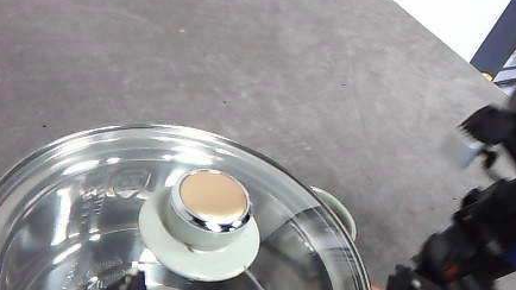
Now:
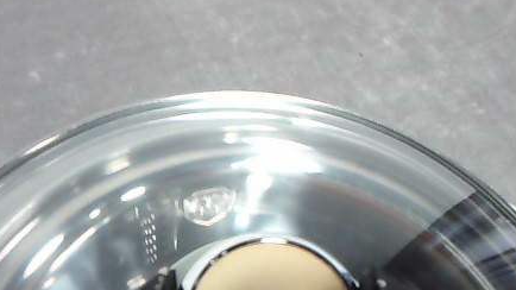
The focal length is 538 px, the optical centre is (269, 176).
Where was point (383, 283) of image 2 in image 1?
on the gripper
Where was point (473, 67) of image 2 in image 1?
[304, 117]
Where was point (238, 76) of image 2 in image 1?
[130, 109]
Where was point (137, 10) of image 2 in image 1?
[43, 51]
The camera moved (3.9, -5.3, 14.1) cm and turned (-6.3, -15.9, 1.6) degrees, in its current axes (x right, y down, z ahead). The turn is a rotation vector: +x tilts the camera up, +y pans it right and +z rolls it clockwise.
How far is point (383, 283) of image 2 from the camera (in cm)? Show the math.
Match in image 1: it moves with the camera, so can't triangulate
Estimated depth ≈ 11.7 cm
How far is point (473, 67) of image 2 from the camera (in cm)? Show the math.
Match in image 1: (304, 117)
Lens distortion: small
Without the rotation = (304, 117) rotated by (6.3, 15.9, -1.6) degrees = (460, 47)
Shift in y = 47 - 67 = -20 px
Pixels from centre = 47 - 176 = -129 px
Depth = (focal length * move down - pixels from centre * move ahead) / shift = (538 * (-5.3) - (-129) * 14.1) / (-20) = (-2851.4 - (-1818.9)) / (-20) = -1032.5 / (-20) = 51.6 cm
